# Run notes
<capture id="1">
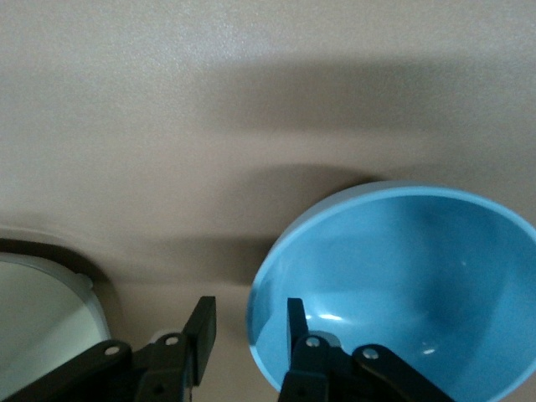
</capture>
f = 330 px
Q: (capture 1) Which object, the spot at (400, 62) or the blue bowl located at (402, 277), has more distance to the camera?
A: blue bowl located at (402, 277)
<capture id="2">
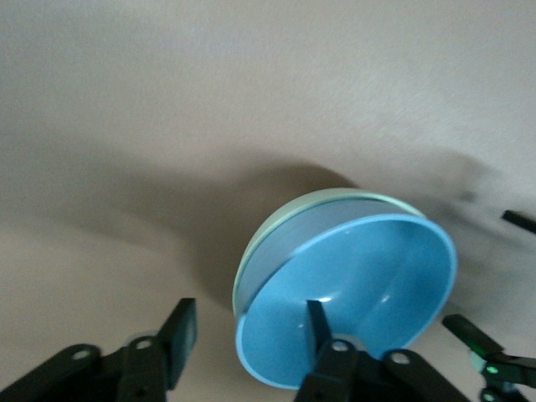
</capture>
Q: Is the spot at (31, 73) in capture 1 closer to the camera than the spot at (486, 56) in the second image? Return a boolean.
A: true
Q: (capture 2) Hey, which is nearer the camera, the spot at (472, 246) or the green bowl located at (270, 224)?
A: green bowl located at (270, 224)
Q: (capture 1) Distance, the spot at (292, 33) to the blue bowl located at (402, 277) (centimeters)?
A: 14.6
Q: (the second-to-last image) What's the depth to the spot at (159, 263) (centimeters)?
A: 20.2
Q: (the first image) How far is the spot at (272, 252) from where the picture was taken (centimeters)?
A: 13.8
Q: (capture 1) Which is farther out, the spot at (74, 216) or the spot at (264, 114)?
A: spot at (74, 216)
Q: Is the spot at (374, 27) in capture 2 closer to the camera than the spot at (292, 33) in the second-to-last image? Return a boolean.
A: false
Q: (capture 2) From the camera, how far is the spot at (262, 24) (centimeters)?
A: 18.6
